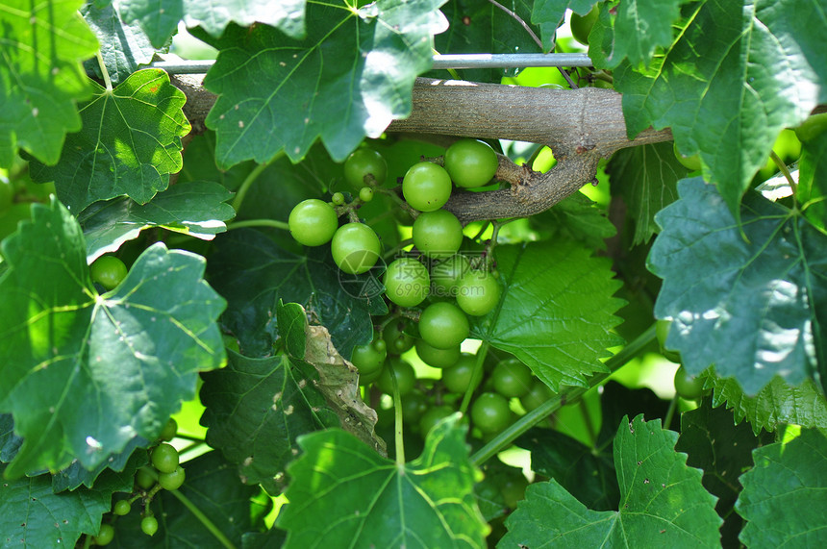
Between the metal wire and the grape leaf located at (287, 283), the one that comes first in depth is the metal wire.
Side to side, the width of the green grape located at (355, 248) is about 2 centimetres.
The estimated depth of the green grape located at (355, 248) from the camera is 34 centimetres.
